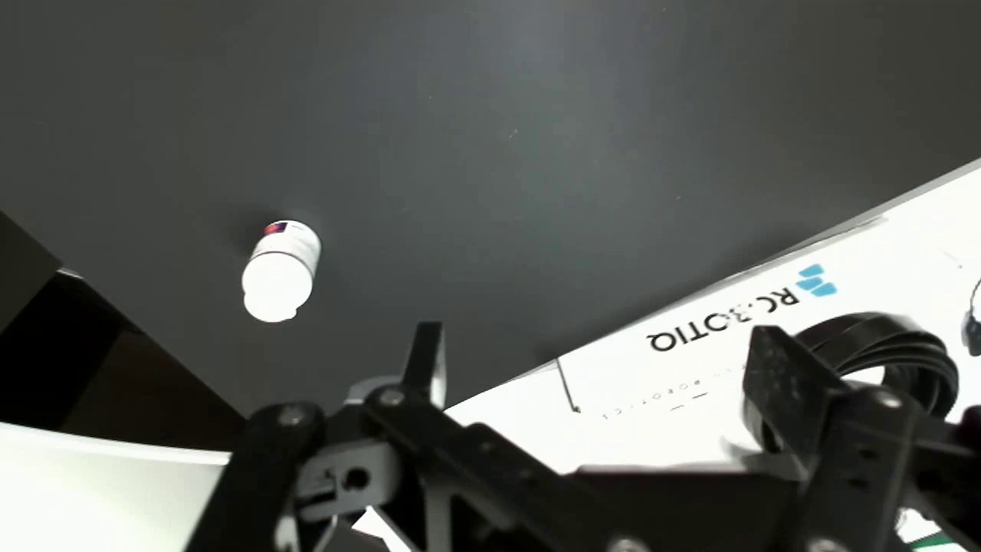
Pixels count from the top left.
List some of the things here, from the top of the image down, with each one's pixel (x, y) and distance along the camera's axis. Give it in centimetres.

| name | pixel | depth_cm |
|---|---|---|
| white bottle | [277, 277] | 47.2 |
| white cardboard box | [662, 389] | 60.6 |

